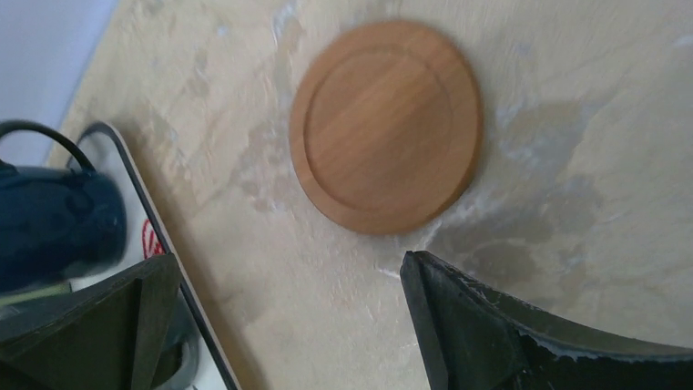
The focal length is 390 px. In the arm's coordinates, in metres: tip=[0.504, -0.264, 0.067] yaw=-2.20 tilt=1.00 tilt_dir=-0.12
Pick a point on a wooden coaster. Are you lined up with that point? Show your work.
Wooden coaster: pixel (385, 130)
Where the gripper would land if lowered vertically: (353, 246)
Offset right in the picture ≈ 0.020 m
Offset up in the picture ≈ 0.052 m
Picture right, in the arm's axes = (cos(yaw), sin(yaw)) = (cos(-2.20), sin(-2.20)) = (-0.589, -0.808)
Picture up, in the arm's axes = (-sin(yaw), cos(yaw)) = (0.808, -0.589)
Move = offset right * picture right + offset up * picture up = 0.020 * (-0.589, -0.808) + 0.052 * (0.808, -0.589) = (0.030, -0.047) m
Goal = tip + move = (0.504, -0.264) + (0.030, -0.047) = (0.534, -0.311) m
Length of the move = sqrt(0.030^2 + (-0.047)^2) = 0.056 m
Lined up (within 0.02 m)? 0.056 >= 0.02, so no
